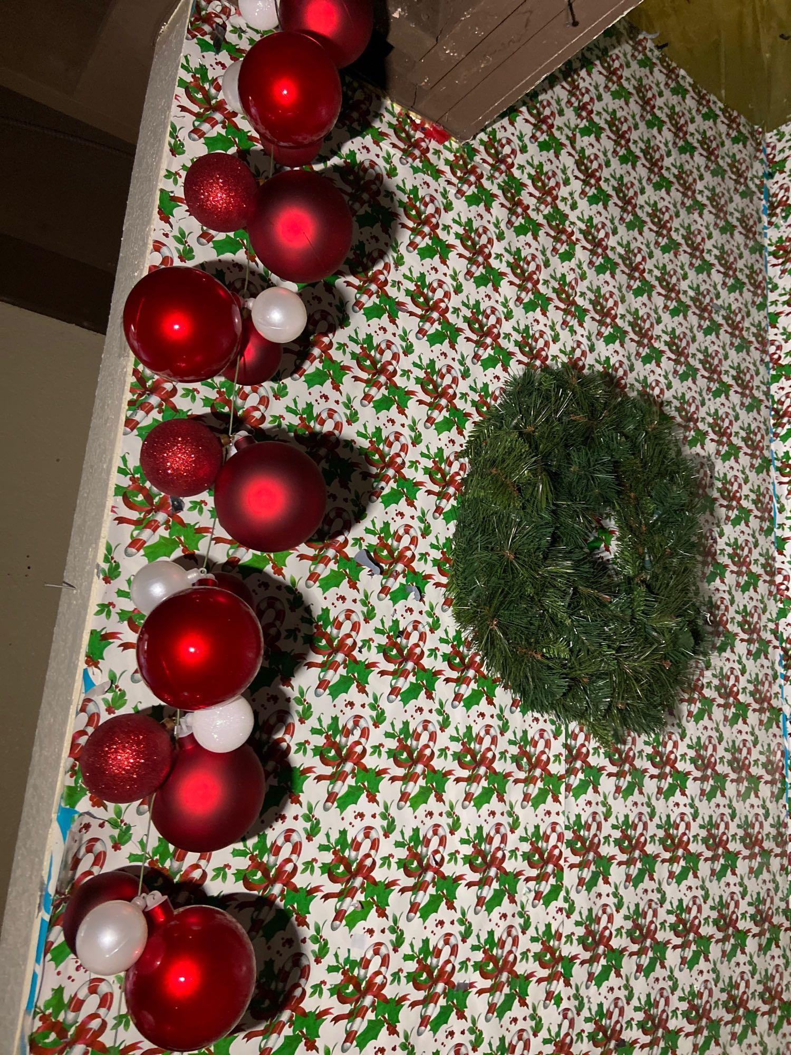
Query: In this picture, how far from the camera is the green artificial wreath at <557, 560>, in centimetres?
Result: 87.4cm or so.
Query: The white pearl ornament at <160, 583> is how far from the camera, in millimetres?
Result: I'd estimate 689mm.
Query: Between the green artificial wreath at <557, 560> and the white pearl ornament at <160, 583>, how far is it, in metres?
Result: About 0.327m.
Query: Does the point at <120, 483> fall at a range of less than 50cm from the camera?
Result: Nope
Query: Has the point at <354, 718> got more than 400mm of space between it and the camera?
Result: Yep
